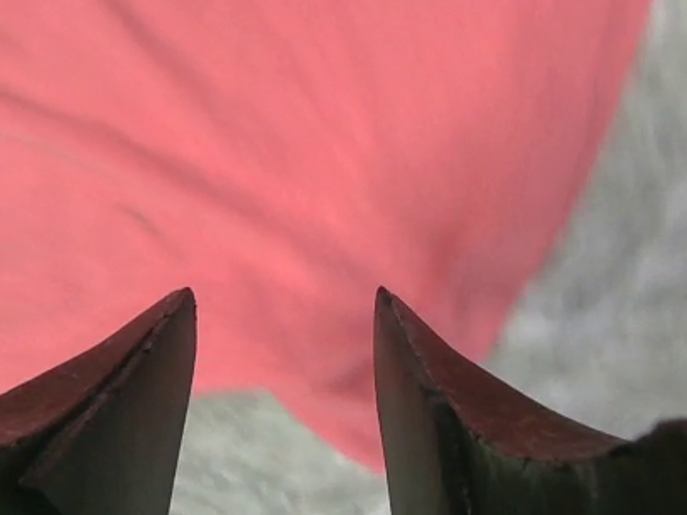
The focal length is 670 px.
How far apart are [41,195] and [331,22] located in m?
0.12

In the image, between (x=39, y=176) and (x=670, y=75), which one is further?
(x=39, y=176)

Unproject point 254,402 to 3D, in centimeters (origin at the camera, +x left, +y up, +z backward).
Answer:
(3.6, -5.8, -26.6)

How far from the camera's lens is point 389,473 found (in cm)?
12.1

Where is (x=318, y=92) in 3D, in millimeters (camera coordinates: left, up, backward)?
(8, 53, -210)

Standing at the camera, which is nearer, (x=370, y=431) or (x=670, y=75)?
(x=670, y=75)

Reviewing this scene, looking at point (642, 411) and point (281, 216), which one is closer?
point (281, 216)

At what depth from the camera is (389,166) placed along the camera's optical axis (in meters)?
0.22

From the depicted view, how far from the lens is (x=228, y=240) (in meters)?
0.23

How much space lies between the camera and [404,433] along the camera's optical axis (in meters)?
0.10

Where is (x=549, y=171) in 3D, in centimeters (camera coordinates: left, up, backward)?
(-6.6, 2.8, -21.6)

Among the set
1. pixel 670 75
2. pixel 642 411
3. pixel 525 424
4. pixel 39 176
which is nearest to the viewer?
pixel 525 424

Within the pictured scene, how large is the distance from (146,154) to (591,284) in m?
0.16

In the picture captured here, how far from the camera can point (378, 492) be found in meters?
0.28

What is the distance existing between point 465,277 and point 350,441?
8.5 cm

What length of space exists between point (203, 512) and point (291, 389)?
82 mm

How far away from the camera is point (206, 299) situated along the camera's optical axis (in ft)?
0.81

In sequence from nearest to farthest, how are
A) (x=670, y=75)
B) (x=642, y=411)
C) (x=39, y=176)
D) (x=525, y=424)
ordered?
(x=525, y=424)
(x=670, y=75)
(x=39, y=176)
(x=642, y=411)

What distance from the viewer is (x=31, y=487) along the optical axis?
0.205 feet

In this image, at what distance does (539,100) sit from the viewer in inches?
8.14

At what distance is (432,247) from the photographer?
23.1 cm

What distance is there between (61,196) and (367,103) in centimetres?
11.4

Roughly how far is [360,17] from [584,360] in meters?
0.14
